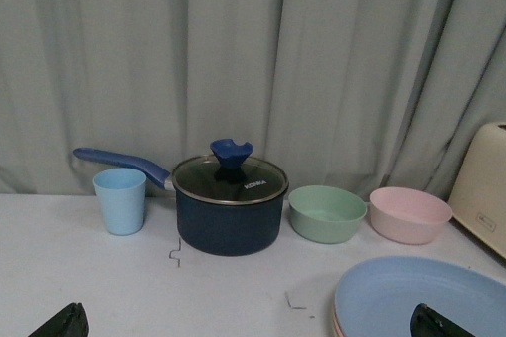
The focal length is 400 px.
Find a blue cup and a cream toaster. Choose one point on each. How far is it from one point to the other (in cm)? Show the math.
Blue cup: pixel (119, 186), depth ≈ 60.9 cm
Cream toaster: pixel (487, 194), depth ≈ 58.0 cm
Gap across the image ≈ 54.7 cm
Depth gap = 60.9 − 58.0 = 2.9 cm
Total distance = √(gap across the image² + depth gap²) = √(54.7² + 2.9²) = 54.8 cm
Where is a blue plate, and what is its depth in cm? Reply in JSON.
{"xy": [378, 294], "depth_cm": 47.0}
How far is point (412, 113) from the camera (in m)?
0.614
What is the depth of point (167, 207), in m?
0.693
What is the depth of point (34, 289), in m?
0.502
